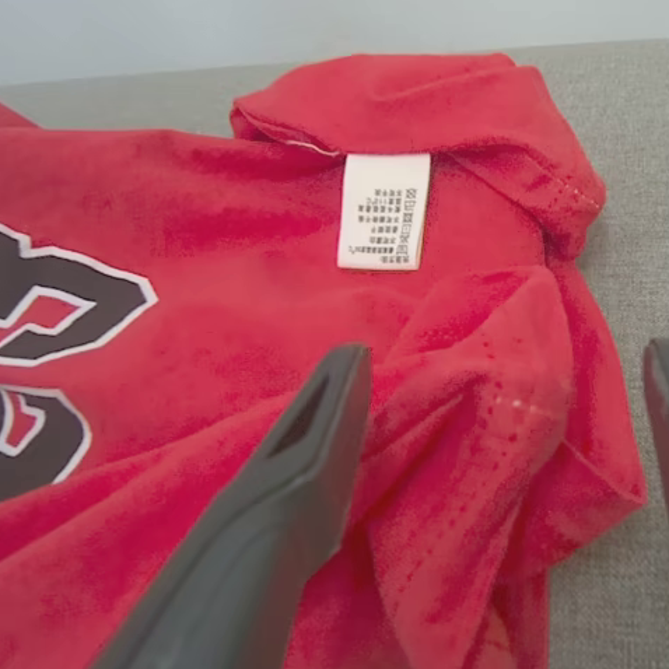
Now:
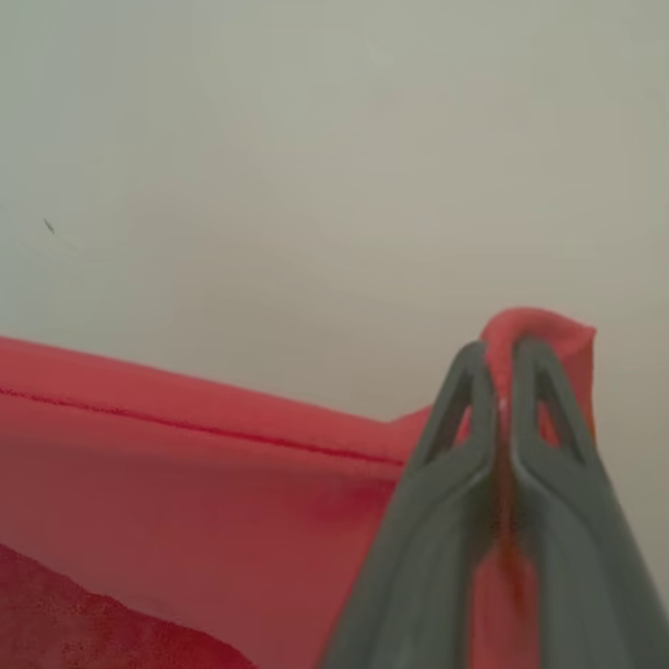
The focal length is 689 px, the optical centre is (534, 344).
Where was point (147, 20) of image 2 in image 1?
out of view
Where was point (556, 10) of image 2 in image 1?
out of view
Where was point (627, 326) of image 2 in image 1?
out of view
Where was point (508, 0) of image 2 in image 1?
out of view
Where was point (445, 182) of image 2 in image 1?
out of view
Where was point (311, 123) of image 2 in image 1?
out of view
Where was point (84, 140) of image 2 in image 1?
out of view
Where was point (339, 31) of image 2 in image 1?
out of view
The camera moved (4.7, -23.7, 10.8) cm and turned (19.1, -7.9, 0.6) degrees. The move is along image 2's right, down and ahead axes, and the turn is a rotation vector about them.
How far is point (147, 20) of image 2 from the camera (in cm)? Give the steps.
Match in image 1: out of view, so can't triangulate
Depth by eye ~ 35.6 cm
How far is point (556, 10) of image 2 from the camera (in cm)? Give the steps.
Match in image 1: out of view, so can't triangulate
Depth by eye ~ 30.7 cm
